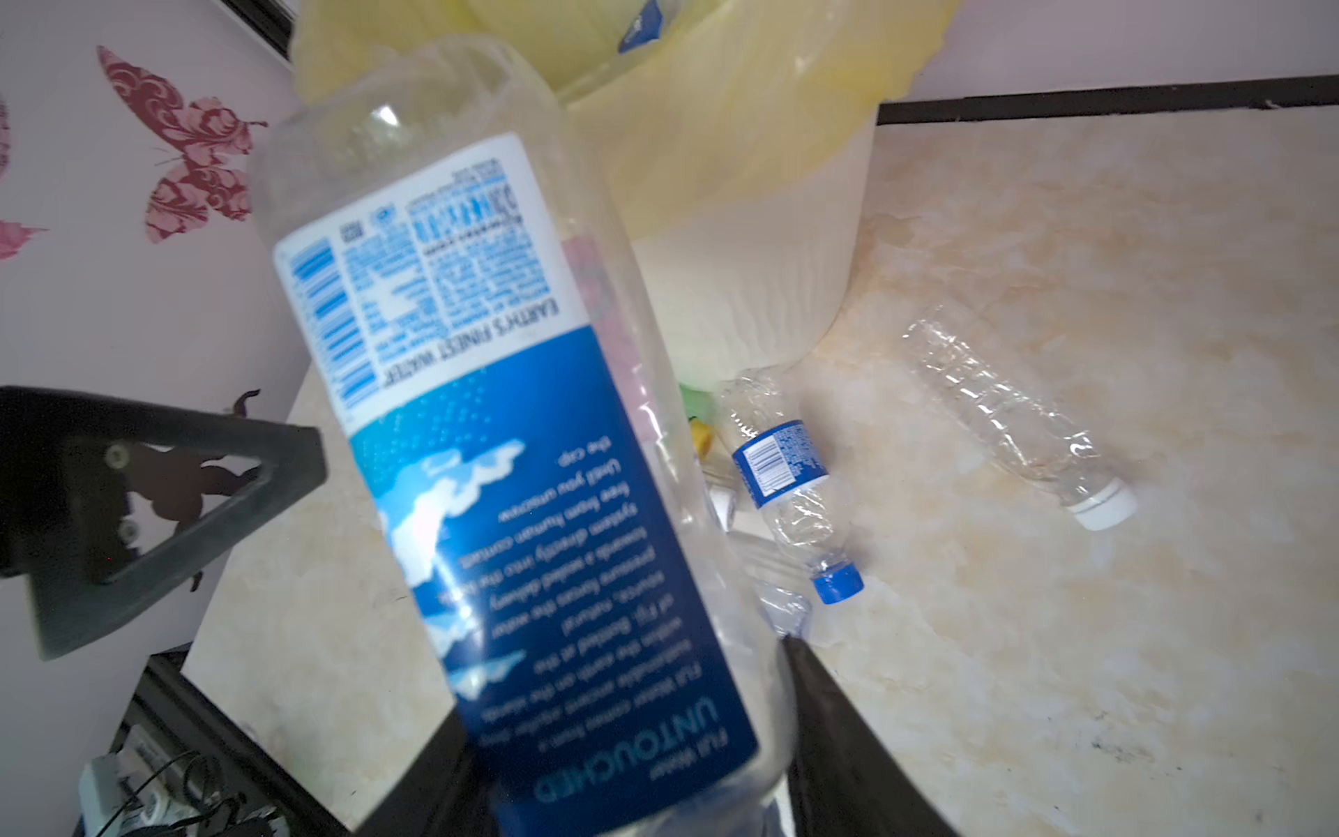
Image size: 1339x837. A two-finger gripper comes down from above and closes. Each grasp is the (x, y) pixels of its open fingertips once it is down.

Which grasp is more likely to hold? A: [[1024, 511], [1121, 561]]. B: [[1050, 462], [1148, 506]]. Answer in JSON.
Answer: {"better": "B", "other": "slips"}

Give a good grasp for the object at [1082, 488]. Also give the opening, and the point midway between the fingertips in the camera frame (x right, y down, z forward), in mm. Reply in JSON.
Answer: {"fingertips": [[1050, 467], [1141, 517]], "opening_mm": 49, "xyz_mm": [279, 55, 295]}

